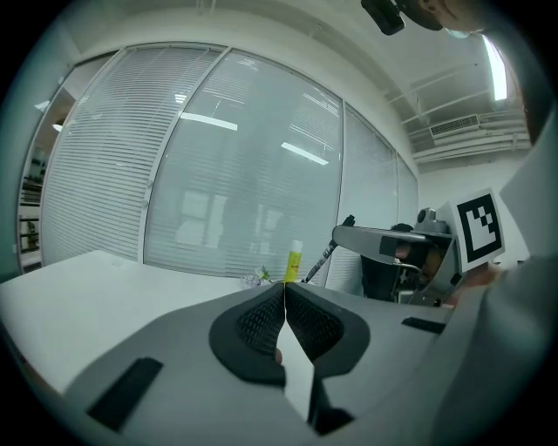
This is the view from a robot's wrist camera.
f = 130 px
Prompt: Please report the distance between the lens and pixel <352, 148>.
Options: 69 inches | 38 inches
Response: 38 inches

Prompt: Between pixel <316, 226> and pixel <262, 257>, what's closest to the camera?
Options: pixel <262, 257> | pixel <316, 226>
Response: pixel <262, 257>

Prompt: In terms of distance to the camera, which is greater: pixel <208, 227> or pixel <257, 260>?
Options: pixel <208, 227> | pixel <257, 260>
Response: pixel <257, 260>

